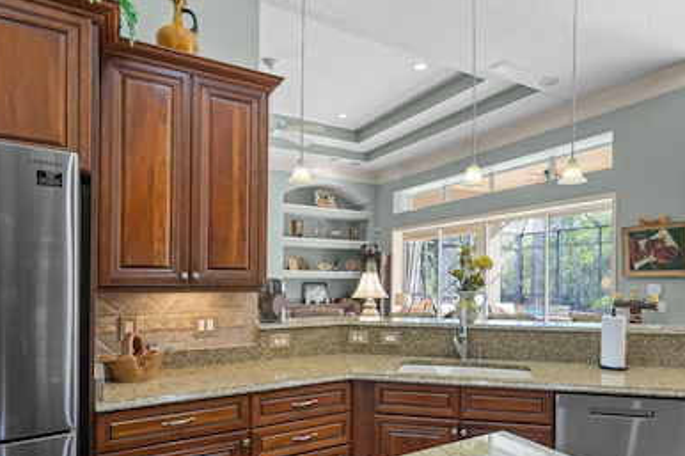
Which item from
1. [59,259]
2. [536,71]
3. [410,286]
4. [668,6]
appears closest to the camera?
[59,259]

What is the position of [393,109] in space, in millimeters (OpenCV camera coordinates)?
(698, -1506, 6607)

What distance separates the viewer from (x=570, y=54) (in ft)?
13.9

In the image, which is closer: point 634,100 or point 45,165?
point 45,165

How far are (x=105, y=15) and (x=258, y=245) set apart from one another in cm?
118

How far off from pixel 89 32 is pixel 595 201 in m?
4.67

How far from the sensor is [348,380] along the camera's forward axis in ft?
8.34

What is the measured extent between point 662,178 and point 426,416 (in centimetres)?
348

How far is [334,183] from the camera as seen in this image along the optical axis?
8.62 m

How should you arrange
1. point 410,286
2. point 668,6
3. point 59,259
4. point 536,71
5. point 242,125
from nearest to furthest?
point 59,259
point 242,125
point 668,6
point 536,71
point 410,286

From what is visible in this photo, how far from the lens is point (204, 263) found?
8.57ft

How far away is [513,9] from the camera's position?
3.67 meters

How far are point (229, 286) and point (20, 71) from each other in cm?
123

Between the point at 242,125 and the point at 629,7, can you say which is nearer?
the point at 242,125

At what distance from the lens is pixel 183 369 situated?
270cm

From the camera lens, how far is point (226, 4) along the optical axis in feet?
10.3

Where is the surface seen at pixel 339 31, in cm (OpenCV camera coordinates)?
(1, -165, 448)

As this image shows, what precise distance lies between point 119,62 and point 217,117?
465 mm

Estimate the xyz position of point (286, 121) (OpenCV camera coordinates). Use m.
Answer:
(-0.71, -1.42, 7.20)

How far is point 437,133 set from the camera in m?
6.58

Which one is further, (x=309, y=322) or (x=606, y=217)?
(x=606, y=217)

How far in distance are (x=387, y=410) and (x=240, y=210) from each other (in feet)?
4.24

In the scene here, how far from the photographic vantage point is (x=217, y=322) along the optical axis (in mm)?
2902
